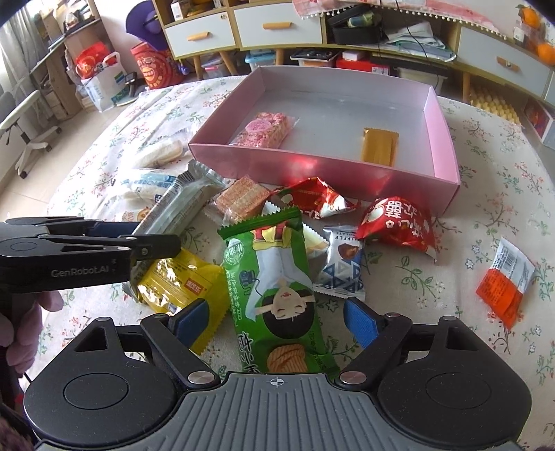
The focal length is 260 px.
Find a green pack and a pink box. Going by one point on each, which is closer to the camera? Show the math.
Green pack: at (276, 320), depth ≈ 13.4 cm
Pink box: at (334, 104), depth ≈ 31.1 cm
Depths: 13.4 < 31.1
Closer to the camera: green pack
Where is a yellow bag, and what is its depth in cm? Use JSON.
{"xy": [178, 281], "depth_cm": 17.5}
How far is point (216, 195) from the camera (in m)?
0.231
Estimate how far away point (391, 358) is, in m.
0.065
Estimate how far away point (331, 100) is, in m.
0.316
